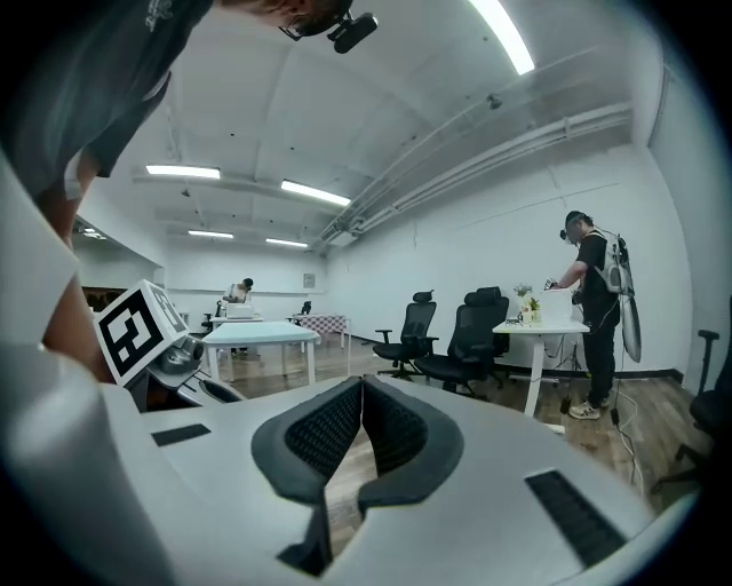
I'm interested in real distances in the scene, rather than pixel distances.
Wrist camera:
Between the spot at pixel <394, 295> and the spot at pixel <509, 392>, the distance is 2.64 m.
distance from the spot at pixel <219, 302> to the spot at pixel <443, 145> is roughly 6.56 m
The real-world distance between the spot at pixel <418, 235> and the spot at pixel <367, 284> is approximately 1.79 m.
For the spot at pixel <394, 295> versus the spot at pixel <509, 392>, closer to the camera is the spot at pixel <509, 392>.
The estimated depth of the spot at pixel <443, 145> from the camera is 1.96 m.
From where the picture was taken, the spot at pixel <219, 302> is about 4.35 m away.
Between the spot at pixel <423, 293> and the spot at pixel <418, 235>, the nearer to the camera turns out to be the spot at pixel <423, 293>.
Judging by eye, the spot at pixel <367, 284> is 4.38 m from the camera.
